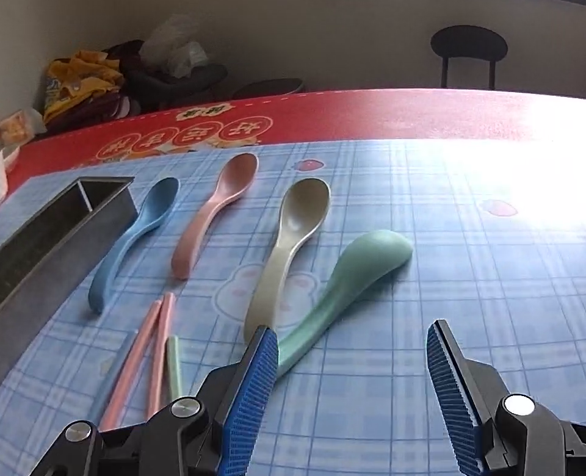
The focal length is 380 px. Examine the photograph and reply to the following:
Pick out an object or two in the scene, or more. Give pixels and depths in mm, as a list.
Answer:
- bench (569, 304): 176 mm
- green spoon (356, 279): 211 mm

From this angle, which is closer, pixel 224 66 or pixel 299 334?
pixel 299 334

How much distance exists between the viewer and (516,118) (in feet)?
1.323

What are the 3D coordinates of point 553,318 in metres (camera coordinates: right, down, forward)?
(0.145, 0.046, 0.172)

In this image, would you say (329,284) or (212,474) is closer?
(212,474)

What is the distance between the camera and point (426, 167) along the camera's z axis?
32.6 cm

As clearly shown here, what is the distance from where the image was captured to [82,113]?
0.814 meters

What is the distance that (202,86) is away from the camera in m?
1.090

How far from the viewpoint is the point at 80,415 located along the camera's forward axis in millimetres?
174

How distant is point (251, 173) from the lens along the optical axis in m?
0.331

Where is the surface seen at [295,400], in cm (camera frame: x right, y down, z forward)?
(-0.1, 7.7, 16.9)

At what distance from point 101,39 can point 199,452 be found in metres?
1.507

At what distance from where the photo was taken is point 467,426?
71 mm

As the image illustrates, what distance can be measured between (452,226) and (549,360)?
0.408 ft

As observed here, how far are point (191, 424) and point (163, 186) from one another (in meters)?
0.290

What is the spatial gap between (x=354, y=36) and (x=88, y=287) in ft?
3.802

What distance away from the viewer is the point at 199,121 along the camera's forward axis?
0.544 meters
